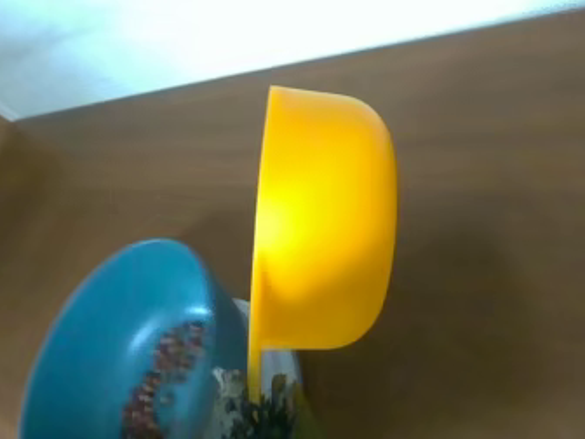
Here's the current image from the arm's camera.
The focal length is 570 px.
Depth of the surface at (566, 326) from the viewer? 298 mm from the camera.
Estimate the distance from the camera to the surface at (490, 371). It's roughly 310 mm from the lens.
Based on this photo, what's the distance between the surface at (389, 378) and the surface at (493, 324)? About 68 mm.
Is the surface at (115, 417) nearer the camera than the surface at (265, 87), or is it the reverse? The surface at (115, 417) is closest.
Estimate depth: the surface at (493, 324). It's about 321 mm away.
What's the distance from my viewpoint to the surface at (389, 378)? Roughly 342 mm.
